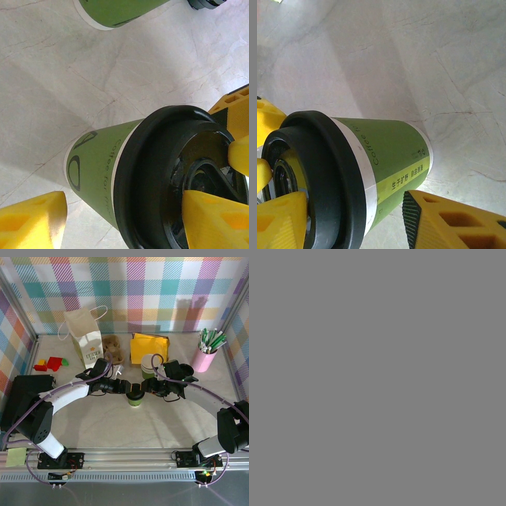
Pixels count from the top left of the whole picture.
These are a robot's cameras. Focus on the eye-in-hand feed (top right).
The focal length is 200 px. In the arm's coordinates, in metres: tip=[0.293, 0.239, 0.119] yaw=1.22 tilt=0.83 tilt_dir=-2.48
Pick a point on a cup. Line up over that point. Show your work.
Cup: at (392, 150)
Going straight down, the gripper lands at: (356, 202)
Error right in the image ≈ -0.006 m (measured parallel to the ground, though from here the point appears right of the landing spot)
Error up in the image ≈ 0.018 m
Image right, in the arm's axes = (cos(yaw), sin(yaw)) = (cos(1.22), sin(1.22)) = (0.344, 0.939)
Image up, in the arm's axes = (-sin(yaw), cos(yaw)) = (-0.939, 0.344)
Move = error right × image right + error up × image up = -0.006 × (0.344, 0.939) + 0.018 × (-0.939, 0.344) = (-0.019, 0.001) m
New position = tip + move = (0.293, 0.239) + (-0.019, 0.001) = (0.274, 0.240) m
Distance to move = √((-0.019)² + 0.001²) = 0.019 m
Lined up already (within 0.02 m)? 0.019 < 0.02, so yes
